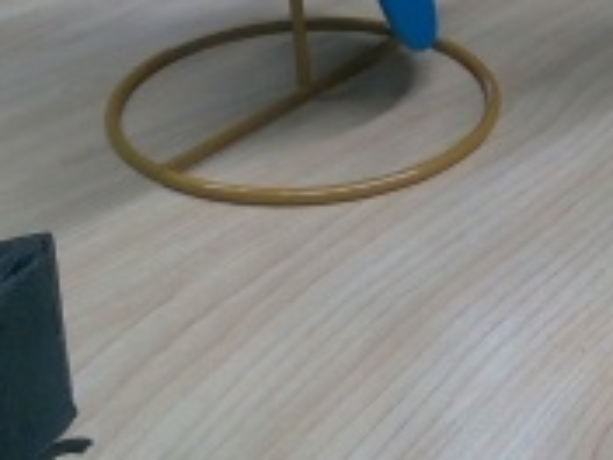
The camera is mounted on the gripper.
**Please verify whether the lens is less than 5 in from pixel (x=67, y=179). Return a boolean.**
false

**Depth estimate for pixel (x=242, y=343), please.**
20.5 cm

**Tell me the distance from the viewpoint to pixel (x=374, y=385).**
19.0 cm

